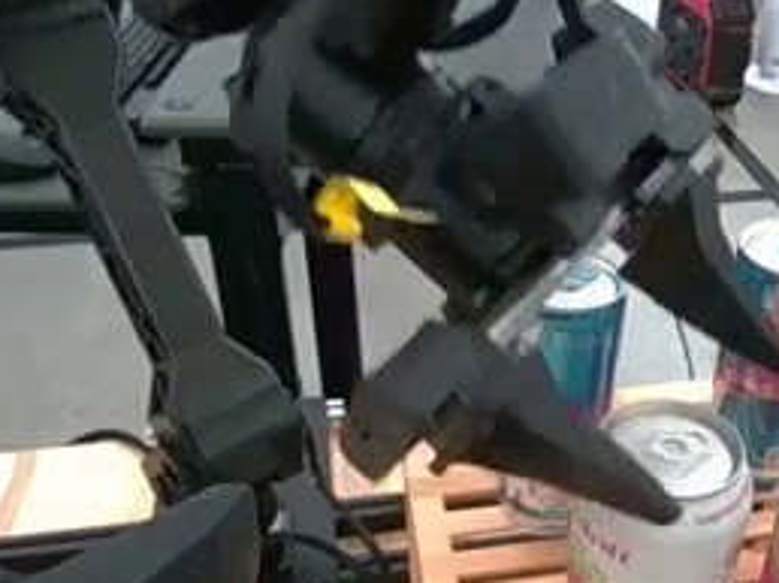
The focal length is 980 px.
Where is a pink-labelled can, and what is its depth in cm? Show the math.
Pixel: (647, 554)
Opposite edges: (572, 529), (732, 574)
Span in pixels = √((732 − 572)² + (574 − 529)²) = 166 px
Actual span ≈ 6.1 cm
Depth = focal length × actual span / span in pixels = 980 × 6.1 / 166 = 36.0 cm
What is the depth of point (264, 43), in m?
0.320
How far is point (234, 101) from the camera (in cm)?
33.7
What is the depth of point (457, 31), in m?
0.312
